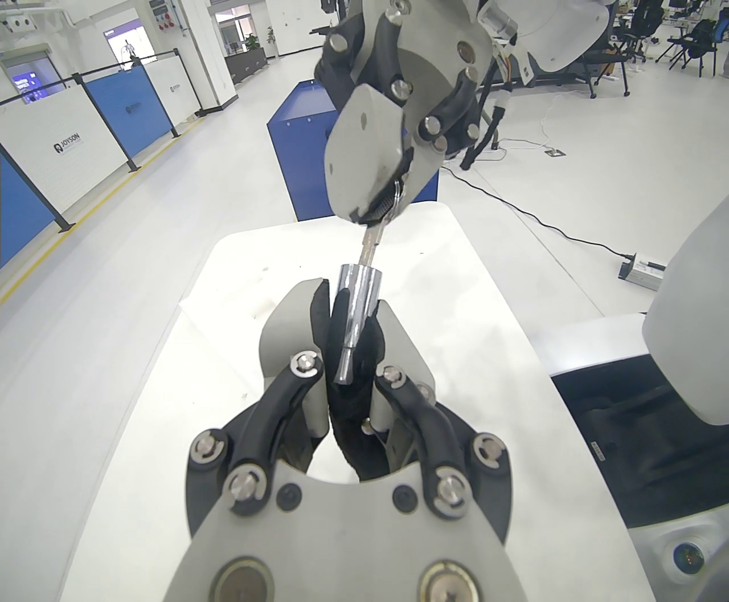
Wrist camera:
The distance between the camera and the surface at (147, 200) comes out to 8.9 feet.
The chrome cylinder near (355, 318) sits 0.4 feet from the camera.
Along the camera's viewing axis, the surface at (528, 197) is 5.7 feet out.
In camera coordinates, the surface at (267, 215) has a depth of 6.7 feet.
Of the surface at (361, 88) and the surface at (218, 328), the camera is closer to the surface at (361, 88).
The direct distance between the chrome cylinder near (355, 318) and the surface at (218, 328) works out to 1.3 feet.
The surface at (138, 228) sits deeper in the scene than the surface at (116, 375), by 3.4 feet.
